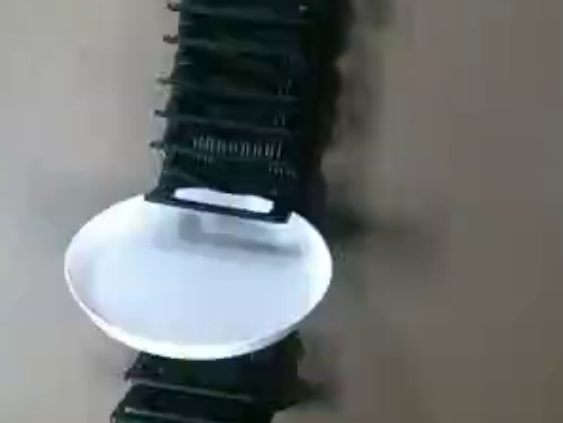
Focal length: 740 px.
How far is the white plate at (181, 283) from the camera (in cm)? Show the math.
Physical span ≈ 17.6 cm
Edges: (66, 266), (322, 296)
Apparent span = √((322 − 66)² + (296 − 266)²) = 258 px
Depth = focal length × physical span / apparent span = 740 × 17.6 / 258 = 50.5 cm
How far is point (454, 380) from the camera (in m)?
0.616
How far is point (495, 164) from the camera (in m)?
0.590
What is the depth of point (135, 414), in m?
0.559
